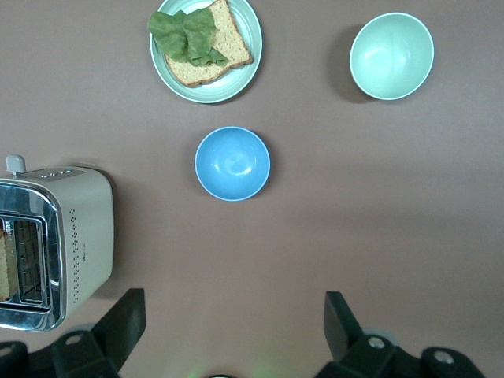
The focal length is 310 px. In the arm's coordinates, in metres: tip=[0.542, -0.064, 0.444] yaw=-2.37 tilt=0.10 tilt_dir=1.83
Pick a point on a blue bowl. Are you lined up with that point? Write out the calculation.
Blue bowl: at (231, 161)
Going straight down, the gripper lands at: (259, 188)
Offset right in the image ≈ -0.054 m
Offset up in the image ≈ 0.047 m
Image right, in the arm's axes = (cos(yaw), sin(yaw)) = (cos(-2.37), sin(-2.37)) = (-0.717, -0.697)
Image up, in the arm's axes = (-sin(yaw), cos(yaw)) = (0.697, -0.717)
Move = offset right × image right + offset up × image up = -0.054 × (-0.717, -0.697) + 0.047 × (0.697, -0.717) = (0.071, 0.004) m
Target = tip + move = (0.542, -0.064) + (0.071, 0.004) = (0.613, -0.060) m
Length of the move = √(0.071² + 0.004²) = 0.071 m
Lined up (within 0.02 m)? 0.071 ≥ 0.02, so no
